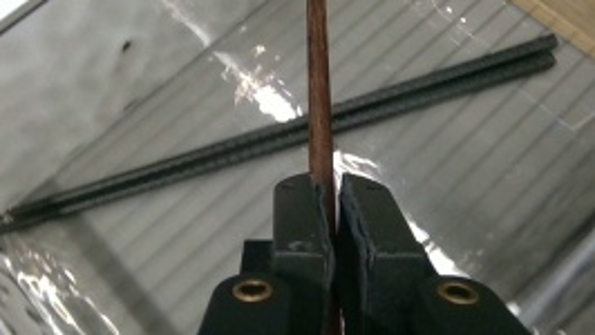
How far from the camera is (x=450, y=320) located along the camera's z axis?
0.062 metres

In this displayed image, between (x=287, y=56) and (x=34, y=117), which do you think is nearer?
(x=34, y=117)

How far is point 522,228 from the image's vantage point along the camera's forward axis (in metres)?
0.189

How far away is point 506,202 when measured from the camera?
0.632 ft

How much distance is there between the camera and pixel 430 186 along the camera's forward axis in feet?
0.644

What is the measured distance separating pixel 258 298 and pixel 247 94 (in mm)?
156

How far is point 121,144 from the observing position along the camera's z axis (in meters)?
0.208

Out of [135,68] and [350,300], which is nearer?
[350,300]

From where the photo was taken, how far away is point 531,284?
18.1cm

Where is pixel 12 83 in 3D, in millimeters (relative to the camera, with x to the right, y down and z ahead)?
(-95, -28, 158)

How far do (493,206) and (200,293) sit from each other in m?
0.119

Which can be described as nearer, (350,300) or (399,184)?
(350,300)

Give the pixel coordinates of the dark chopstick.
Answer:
[274, 137]

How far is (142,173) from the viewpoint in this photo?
19.6 centimetres

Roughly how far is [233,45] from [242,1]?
0.020 meters

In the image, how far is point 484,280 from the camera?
182mm

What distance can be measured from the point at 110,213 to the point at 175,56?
73mm

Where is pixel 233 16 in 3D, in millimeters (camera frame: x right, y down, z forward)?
(-29, -68, 221)

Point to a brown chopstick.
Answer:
(318, 52)
